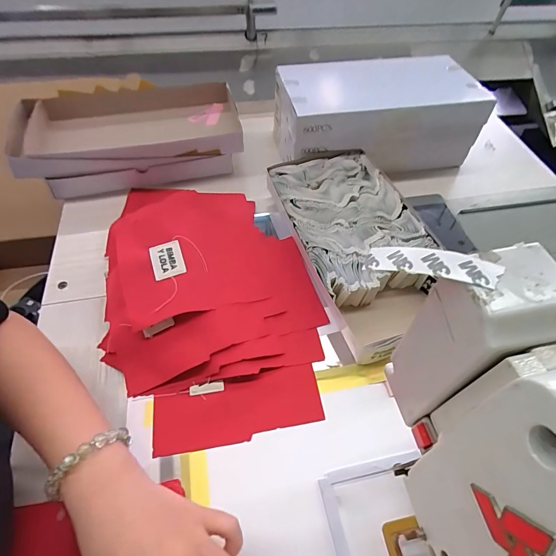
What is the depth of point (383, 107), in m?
0.555
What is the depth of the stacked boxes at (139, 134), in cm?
59.8
